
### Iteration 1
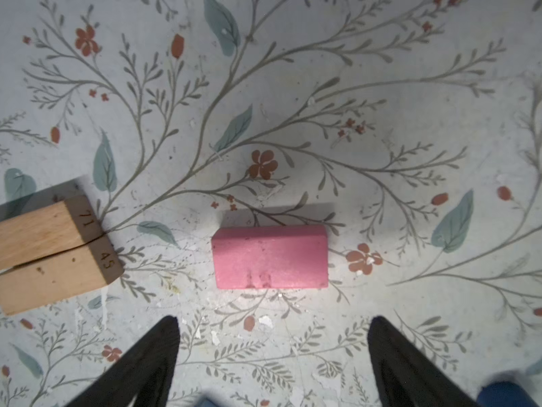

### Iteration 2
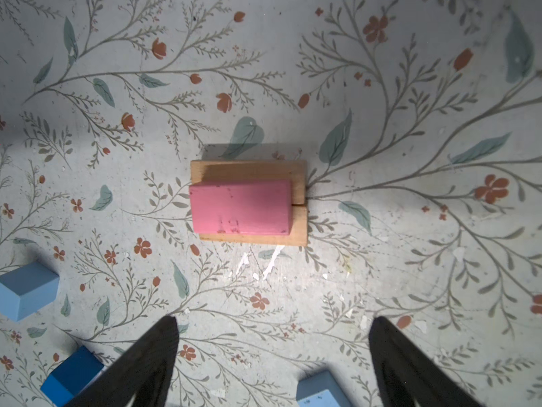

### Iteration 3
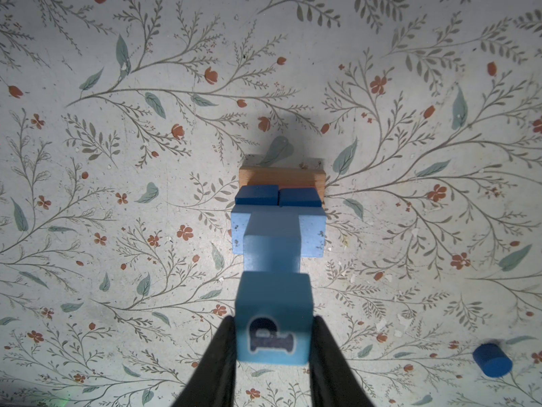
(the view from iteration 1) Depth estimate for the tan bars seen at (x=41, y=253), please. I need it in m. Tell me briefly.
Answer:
Maybe 0.132 metres.
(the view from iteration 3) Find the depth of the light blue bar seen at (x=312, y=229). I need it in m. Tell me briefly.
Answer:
Close to 0.144 metres.
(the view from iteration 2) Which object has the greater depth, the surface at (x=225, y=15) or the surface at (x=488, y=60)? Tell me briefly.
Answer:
Probably the surface at (x=225, y=15).
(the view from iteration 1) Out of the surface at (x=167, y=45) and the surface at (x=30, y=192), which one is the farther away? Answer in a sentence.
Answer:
That's the surface at (x=30, y=192).
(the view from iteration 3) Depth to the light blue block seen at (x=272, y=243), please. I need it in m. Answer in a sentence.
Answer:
It's about 0.115 metres away.
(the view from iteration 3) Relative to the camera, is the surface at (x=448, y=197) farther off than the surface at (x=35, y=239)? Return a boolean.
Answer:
false
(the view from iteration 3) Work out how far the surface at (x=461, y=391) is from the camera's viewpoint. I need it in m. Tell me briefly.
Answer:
Depth: 0.283 metres.
